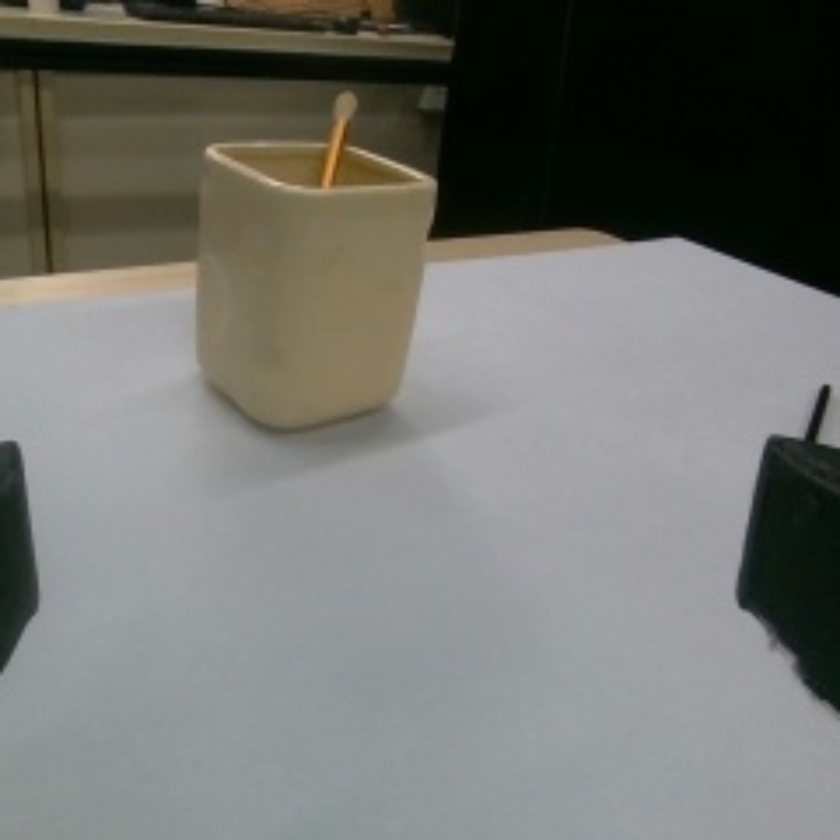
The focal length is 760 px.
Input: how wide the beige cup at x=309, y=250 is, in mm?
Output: 97 millimeters
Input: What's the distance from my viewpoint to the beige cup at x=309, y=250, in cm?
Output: 29 centimeters
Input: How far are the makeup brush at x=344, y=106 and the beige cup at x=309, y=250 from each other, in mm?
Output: 110 millimeters
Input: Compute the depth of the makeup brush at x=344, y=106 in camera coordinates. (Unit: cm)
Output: 36 centimeters
